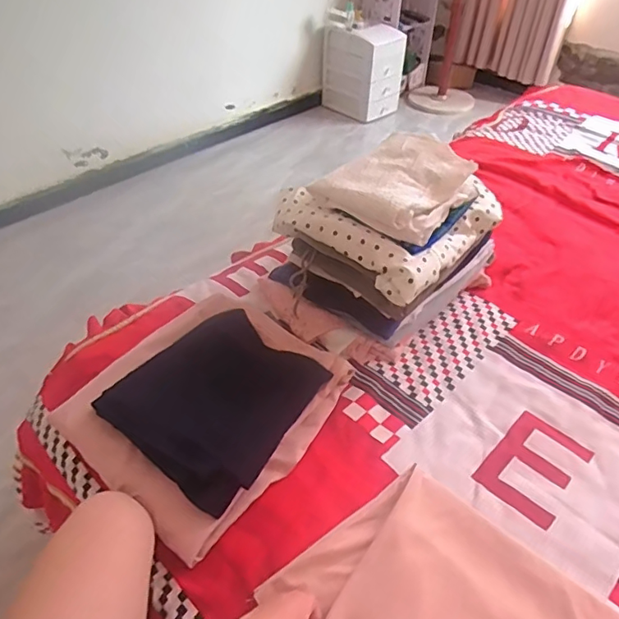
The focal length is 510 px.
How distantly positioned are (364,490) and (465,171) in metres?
0.510

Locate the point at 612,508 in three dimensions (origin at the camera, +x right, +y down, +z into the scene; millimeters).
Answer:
(398, 262, 674)

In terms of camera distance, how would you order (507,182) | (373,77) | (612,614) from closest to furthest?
(612,614) < (507,182) < (373,77)

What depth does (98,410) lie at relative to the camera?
696 mm

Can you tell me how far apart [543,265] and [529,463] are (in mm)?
469

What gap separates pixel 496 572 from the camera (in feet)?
1.971

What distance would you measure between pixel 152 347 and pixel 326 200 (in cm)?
35.4

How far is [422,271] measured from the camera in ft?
2.421

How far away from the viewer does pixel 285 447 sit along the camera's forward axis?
0.683m

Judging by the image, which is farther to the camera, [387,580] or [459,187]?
[459,187]

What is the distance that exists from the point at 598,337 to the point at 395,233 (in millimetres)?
446

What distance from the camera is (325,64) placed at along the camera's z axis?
8.752 ft

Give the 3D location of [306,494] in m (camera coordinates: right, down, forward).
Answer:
(-0.004, 0.240, 0.664)

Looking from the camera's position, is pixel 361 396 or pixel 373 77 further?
pixel 373 77

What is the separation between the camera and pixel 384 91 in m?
2.598

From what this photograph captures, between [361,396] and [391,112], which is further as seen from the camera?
[391,112]

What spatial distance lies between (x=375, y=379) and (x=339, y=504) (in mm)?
221

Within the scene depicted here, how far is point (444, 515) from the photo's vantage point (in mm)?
643

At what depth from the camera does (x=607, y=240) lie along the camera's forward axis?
1.104 metres

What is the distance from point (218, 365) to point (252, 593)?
304mm

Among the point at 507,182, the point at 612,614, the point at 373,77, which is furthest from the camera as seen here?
the point at 373,77

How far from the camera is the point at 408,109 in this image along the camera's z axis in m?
2.739

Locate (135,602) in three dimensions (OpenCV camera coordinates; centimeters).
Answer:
(-18.1, 30.3, 53.1)
